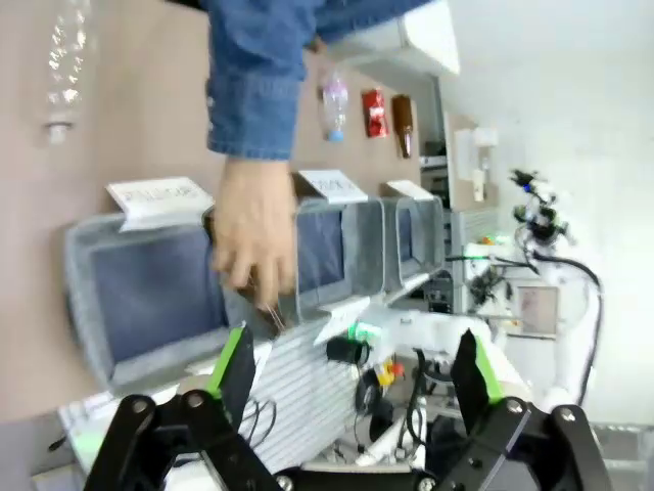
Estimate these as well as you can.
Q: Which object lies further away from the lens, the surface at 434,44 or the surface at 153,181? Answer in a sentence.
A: The surface at 434,44 is the farther one.
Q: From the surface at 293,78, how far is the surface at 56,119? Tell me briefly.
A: About 0.33m.
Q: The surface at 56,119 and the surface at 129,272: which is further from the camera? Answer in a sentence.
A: The farther one is the surface at 129,272.
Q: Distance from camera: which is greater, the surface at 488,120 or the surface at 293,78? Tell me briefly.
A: the surface at 488,120
